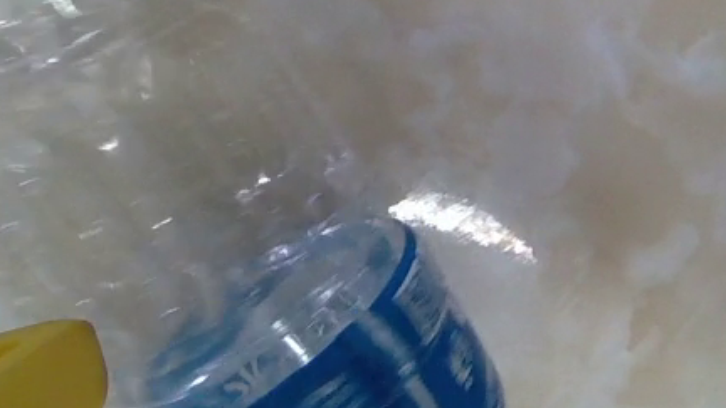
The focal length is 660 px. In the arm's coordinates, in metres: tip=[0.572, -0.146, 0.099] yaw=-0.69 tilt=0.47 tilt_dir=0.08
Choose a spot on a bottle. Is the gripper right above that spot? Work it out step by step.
Bottle: at (120, 130)
Spot straight below the gripper: (387, 298)
Offset right in the image ≈ -0.046 m
Offset up in the image ≈ 0.023 m
Image right, in the arm's axes = (cos(yaw), sin(yaw)) = (cos(-0.69), sin(-0.69)) = (0.771, -0.637)
Image up, in the arm's axes = (-sin(yaw), cos(yaw)) = (0.637, 0.771)
Move = offset right × image right + offset up × image up = -0.046 × (0.771, -0.637) + 0.023 × (0.637, 0.771) = (-0.021, 0.047) m
New position = tip + move = (0.572, -0.146) + (-0.021, 0.047) = (0.551, -0.099) m
Distance to move = √((-0.021)² + 0.047²) = 0.051 m
Lined up (within 0.02 m)? 0.051 ≥ 0.02, so no
